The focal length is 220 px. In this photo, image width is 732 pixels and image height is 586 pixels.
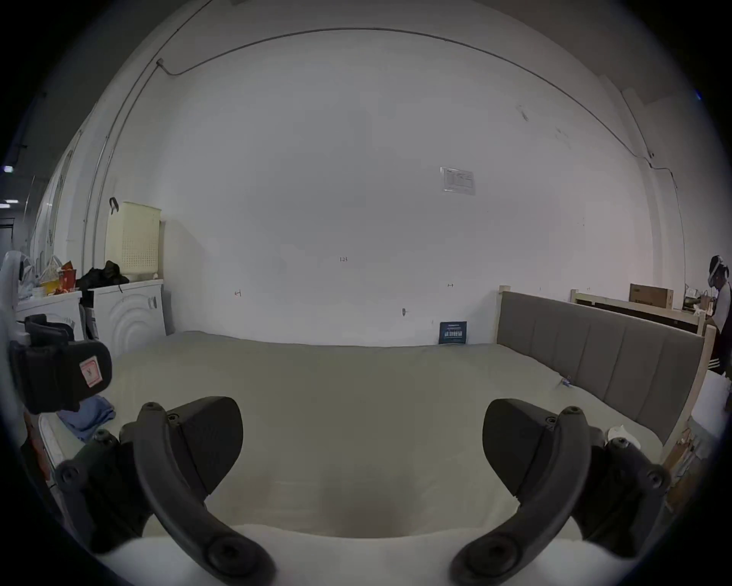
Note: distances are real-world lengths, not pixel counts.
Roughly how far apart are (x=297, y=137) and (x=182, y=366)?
4.472ft

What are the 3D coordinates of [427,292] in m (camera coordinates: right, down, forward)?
(0.344, -0.009, 1.182)

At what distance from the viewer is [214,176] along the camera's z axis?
41.66 inches

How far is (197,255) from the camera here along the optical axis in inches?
43.94

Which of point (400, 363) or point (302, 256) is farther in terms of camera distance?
point (302, 256)

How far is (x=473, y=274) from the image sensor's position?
1.180 m

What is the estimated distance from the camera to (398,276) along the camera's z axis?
1167 mm

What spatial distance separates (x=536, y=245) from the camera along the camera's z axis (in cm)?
117.7

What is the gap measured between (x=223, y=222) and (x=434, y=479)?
1.515 meters

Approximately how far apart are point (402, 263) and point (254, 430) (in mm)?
1009

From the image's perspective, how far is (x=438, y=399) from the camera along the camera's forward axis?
0.608 metres

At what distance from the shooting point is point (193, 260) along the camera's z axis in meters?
1.118

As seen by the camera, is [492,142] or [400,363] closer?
[400,363]

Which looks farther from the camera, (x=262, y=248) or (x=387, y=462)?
(x=262, y=248)

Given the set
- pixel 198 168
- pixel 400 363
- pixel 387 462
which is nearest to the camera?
pixel 387 462

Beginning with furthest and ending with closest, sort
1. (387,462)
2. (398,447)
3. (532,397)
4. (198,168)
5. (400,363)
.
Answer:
(198,168) > (400,363) > (532,397) > (398,447) > (387,462)

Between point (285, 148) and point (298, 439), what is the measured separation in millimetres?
1412

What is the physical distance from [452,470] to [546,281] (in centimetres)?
149.1

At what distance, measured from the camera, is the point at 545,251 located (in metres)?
1.185

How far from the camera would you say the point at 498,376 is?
709 mm

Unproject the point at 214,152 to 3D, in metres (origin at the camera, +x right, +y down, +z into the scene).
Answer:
(-1.040, -0.965, 1.032)

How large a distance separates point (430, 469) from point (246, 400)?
0.543m

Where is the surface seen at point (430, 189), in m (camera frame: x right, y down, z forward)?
(0.371, -0.599, 1.122)
